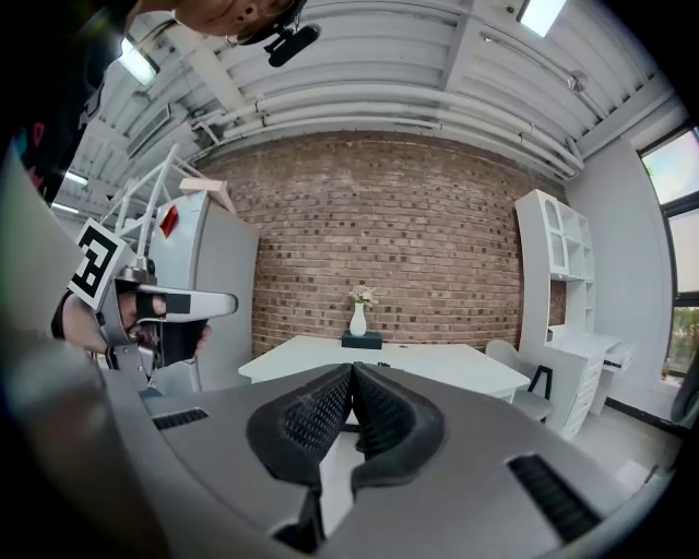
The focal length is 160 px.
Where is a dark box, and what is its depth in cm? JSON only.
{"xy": [372, 341], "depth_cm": 97.0}
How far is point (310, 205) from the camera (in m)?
1.23
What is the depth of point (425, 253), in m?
1.14
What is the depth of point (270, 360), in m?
0.70
